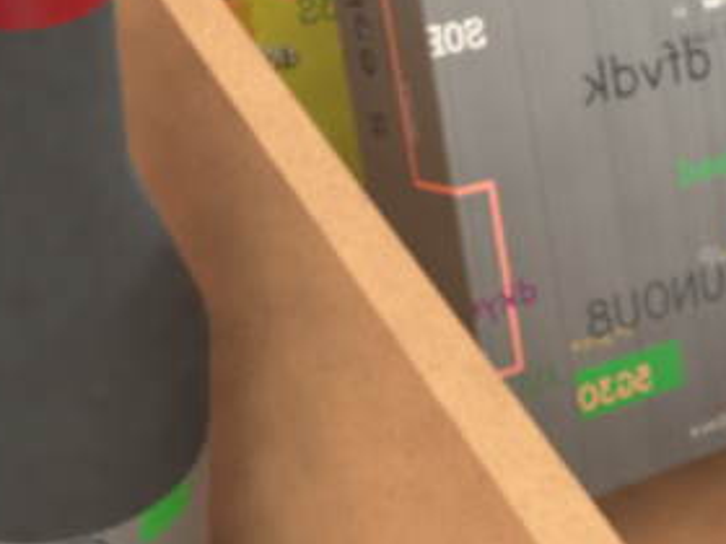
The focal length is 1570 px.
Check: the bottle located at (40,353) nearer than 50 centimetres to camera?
Yes.
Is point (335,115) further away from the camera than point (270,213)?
Yes.
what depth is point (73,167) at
25.5 centimetres.
